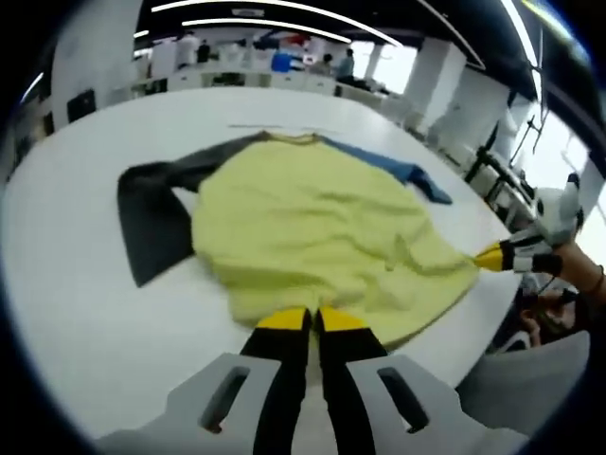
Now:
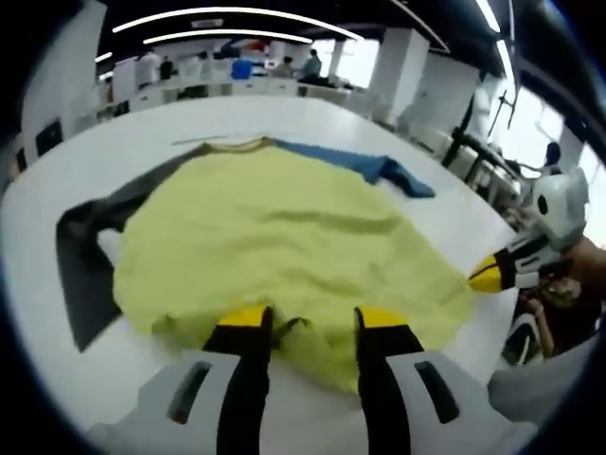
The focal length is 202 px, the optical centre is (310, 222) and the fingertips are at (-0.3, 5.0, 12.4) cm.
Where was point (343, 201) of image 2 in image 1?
[379, 195]
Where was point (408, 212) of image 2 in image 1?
[429, 214]
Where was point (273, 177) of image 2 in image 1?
[325, 169]
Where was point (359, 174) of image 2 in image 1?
[393, 176]
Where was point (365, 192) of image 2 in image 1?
[397, 190]
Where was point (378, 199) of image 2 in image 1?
[406, 197]
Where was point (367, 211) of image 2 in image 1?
[398, 205]
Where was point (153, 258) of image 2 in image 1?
[230, 215]
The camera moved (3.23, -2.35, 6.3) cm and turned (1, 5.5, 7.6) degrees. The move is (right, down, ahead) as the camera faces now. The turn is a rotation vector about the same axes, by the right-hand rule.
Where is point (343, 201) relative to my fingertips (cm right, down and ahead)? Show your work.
Match in image 1: (379, 195)
Lens distortion: too large to triangulate
Depth: about 25.5 cm
Right of the camera = (x - centre x) * depth / focal length = (343 - 310) * 25.5 / 202 = 4.2 cm
Down from the camera = (y - centre y) * depth / focal length = (201 - 222) * 25.5 / 202 = -2.7 cm
Offset = (right, down, depth) - fingertips = (4.2, -2.7, 25.5) - (-0.3, 5.0, 12.4) = (4.5, -7.7, 13.1) cm
Between the fingers? no
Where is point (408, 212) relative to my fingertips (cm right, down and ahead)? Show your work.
Match in image 1: (429, 214)
Lens distortion: too large to triangulate
Depth: about 28.2 cm
Right of the camera: about 15.0 cm
Down from the camera: about -1.5 cm
Offset = (right, down, depth) - fingertips = (15.0, -1.5, 28.2) - (-0.3, 5.0, 12.4) = (15.3, -6.5, 15.8) cm
Between the fingers? no
